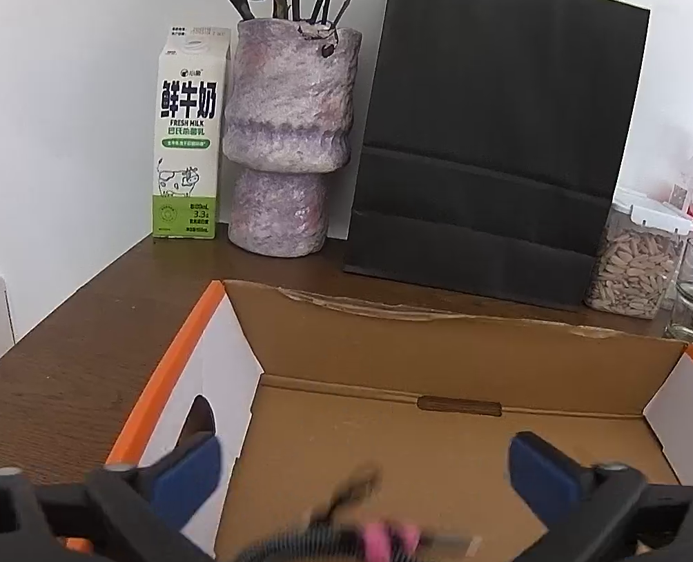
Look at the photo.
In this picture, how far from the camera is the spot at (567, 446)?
30.0 centimeters

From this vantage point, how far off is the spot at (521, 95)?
44.1 centimeters

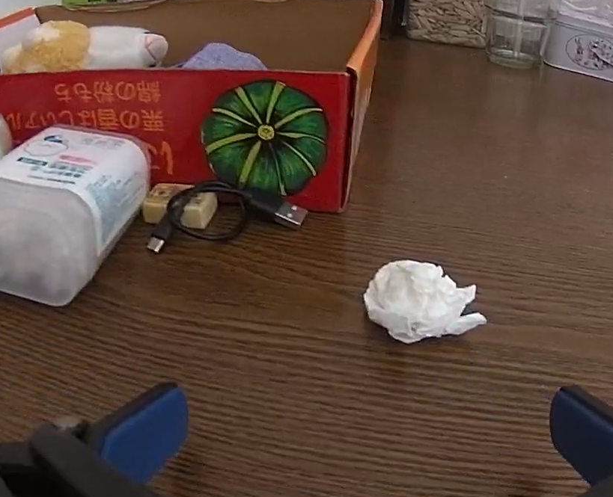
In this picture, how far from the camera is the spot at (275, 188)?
26.3 centimeters

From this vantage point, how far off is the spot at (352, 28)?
42.3 centimeters

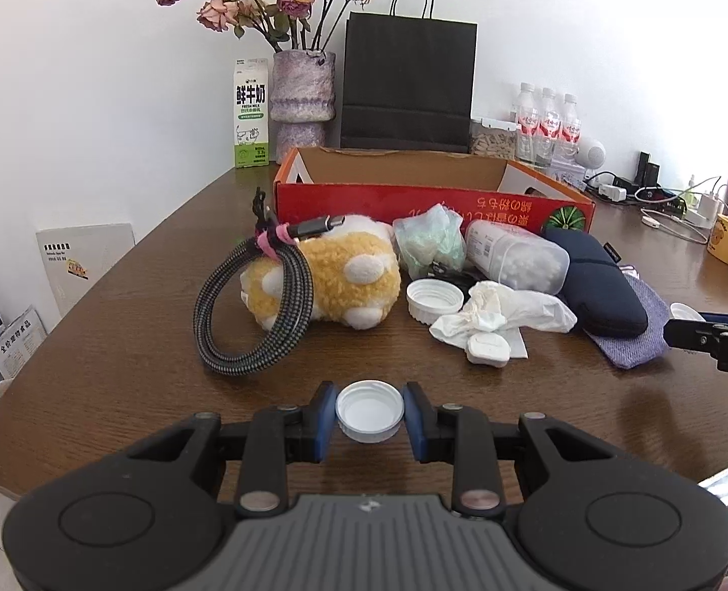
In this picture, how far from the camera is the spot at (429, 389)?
20.6 centimeters

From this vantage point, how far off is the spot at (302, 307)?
19.5 centimeters

